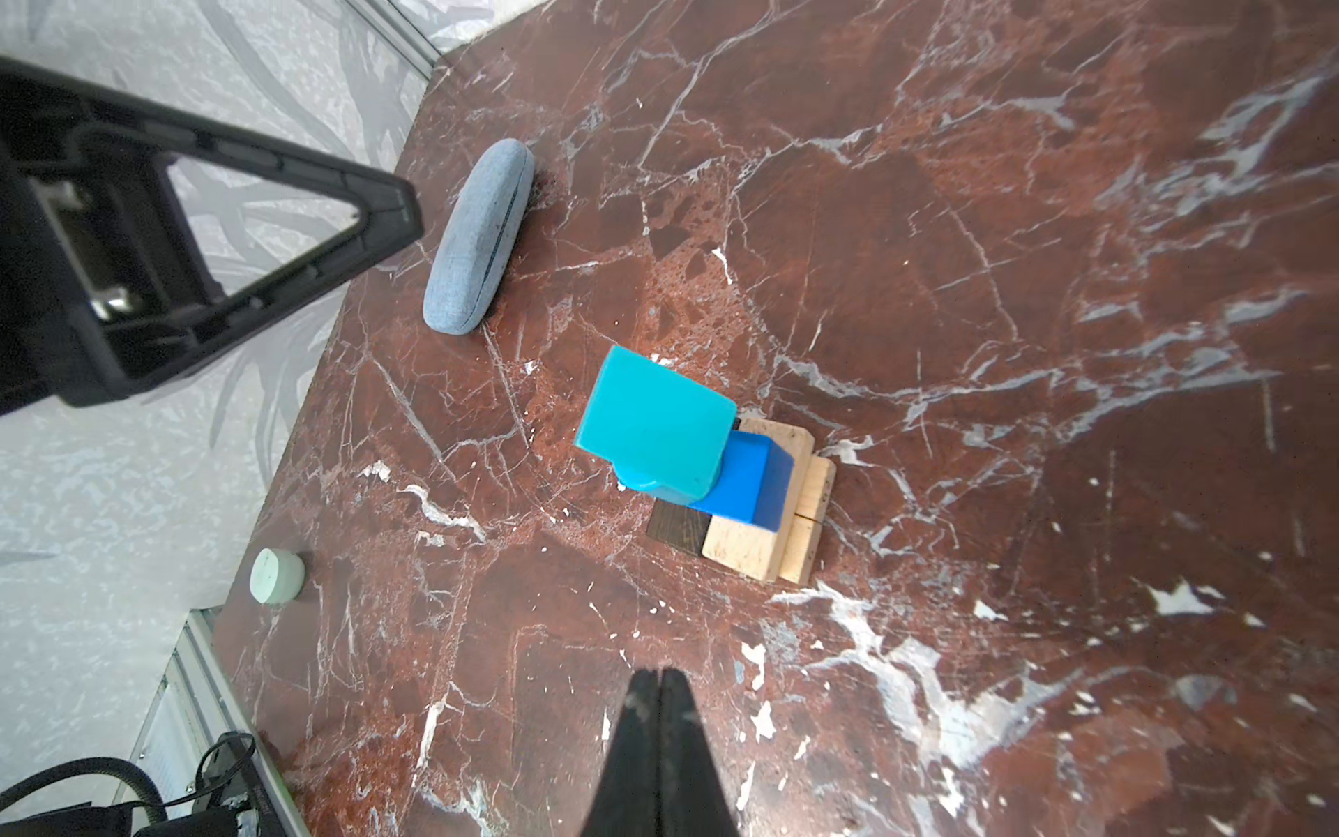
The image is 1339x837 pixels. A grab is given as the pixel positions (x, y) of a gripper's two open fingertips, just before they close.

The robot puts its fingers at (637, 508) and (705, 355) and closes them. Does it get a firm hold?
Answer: Yes

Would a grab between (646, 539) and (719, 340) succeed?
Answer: Yes

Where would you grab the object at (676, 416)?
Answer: [[651, 507], [705, 365]]

